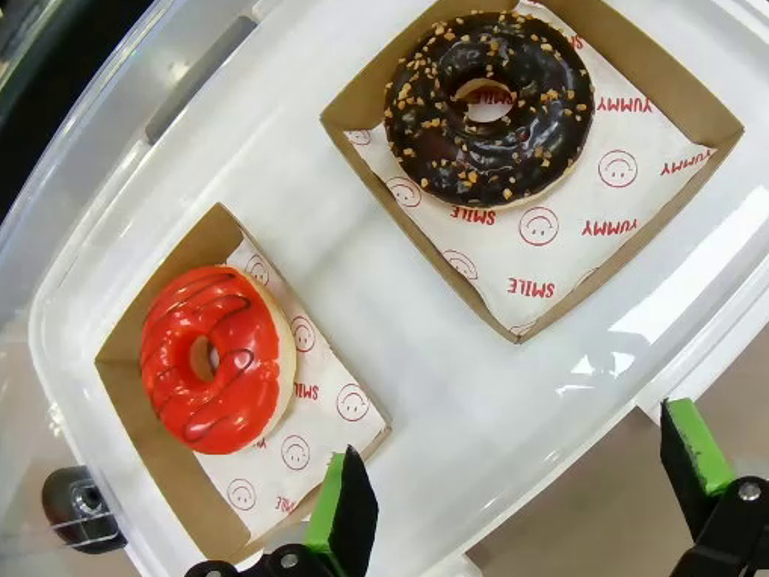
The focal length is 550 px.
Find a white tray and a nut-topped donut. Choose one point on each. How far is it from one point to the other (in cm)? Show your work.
White tray: at (491, 414), depth ~ 22.5 cm
Nut-topped donut: at (472, 162), depth ~ 23.1 cm
Gap across the image ~ 10.7 cm
Depth gap = 23.1 - 22.5 = 0.6 cm
Straight-line distance = sqrt(gap across the image**2 + depth gap**2) = sqrt(10.7**2 + 0.6**2) = 10.7 cm
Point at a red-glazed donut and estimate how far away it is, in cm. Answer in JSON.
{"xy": [263, 351], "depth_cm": 23.0}
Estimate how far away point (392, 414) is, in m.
0.231
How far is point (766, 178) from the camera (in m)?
0.225
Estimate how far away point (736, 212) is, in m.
0.225
